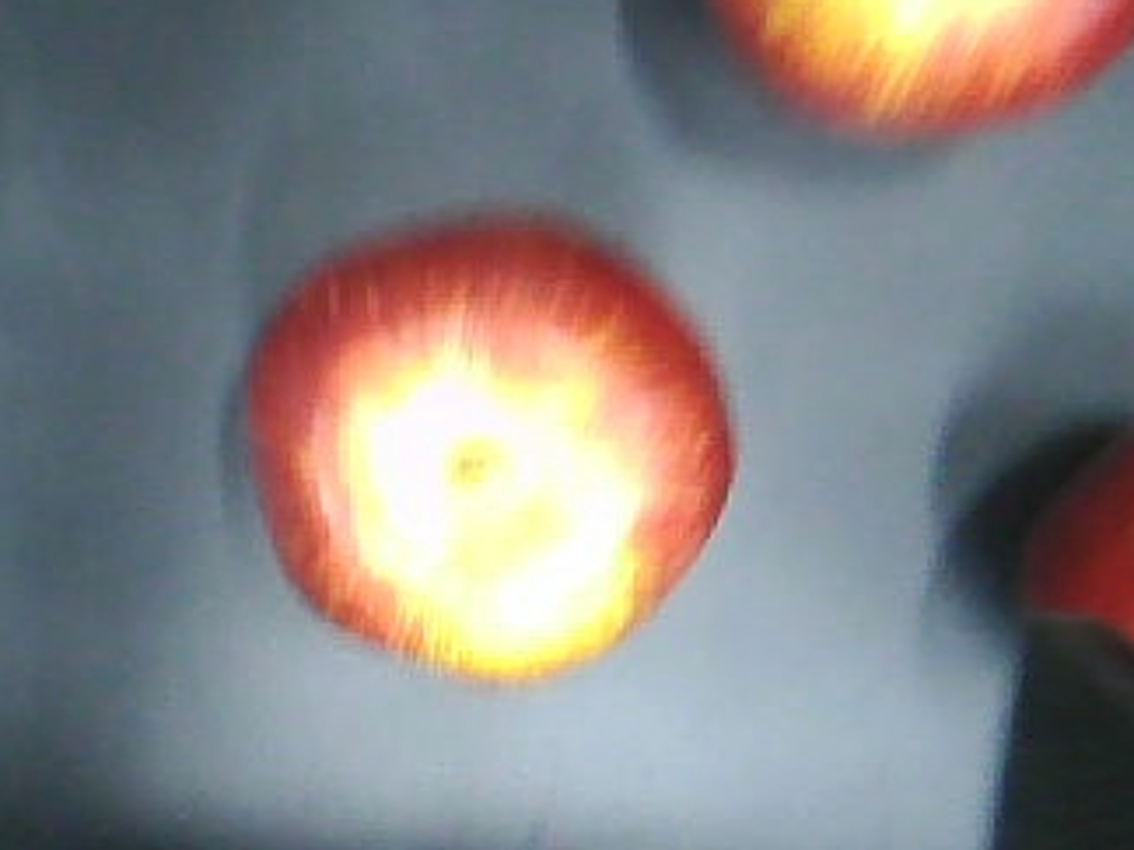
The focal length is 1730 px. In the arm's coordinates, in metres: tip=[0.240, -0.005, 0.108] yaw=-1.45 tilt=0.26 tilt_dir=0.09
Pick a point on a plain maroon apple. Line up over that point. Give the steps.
Plain maroon apple: pixel (491, 431)
Where the gripper would land: (388, 438)
Error right in the image ~ 0.015 m
Error up in the image ~ 0.001 m
Image right, in the arm's axes = (cos(yaw), sin(yaw)) = (cos(-1.45), sin(-1.45)) = (0.121, -0.993)
Image up, in the arm's axes = (-sin(yaw), cos(yaw)) = (0.993, 0.121)
Move = error right * image right + error up * image up = 0.015 * (0.121, -0.993) + 0.001 * (0.993, 0.121) = (0.003, -0.015) m
Goal = tip + move = (0.240, -0.005) + (0.003, -0.015) = (0.243, -0.020) m
Distance to move = sqrt(0.003**2 + (-0.015)**2) = 0.015 m
Lined up before the move (within 0.02 m)? 0.015 < 0.02, so yes
